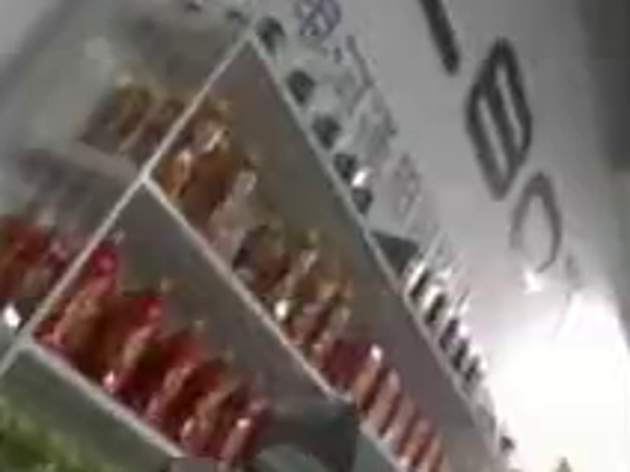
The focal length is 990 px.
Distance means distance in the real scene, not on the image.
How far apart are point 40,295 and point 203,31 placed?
534 mm

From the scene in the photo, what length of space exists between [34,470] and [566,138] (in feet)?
9.727

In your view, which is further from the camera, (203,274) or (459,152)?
(459,152)

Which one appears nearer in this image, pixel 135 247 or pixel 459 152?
pixel 135 247

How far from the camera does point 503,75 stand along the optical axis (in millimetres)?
3512

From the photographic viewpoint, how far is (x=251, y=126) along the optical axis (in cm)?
206.8

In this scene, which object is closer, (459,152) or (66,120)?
(66,120)

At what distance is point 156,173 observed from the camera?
6.128 feet

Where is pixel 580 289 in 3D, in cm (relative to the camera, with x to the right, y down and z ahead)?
(138.4, 28.2, 500.6)

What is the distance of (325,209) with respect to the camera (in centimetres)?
231.5

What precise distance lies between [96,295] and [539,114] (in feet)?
8.124

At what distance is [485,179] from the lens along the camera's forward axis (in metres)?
3.660

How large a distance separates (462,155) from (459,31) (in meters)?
0.473

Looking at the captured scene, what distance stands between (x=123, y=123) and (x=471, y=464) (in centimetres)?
230.7

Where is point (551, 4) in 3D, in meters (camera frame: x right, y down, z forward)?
(0.904, -0.891, 3.668)

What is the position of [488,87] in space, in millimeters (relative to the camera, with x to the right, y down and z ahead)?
(620, -529, 3458)

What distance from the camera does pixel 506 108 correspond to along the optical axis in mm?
3624

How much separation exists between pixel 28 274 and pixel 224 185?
1.282 feet

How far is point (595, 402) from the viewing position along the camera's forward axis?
5.818m

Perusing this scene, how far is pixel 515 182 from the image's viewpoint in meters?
3.906

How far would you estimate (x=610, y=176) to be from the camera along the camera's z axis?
4843mm
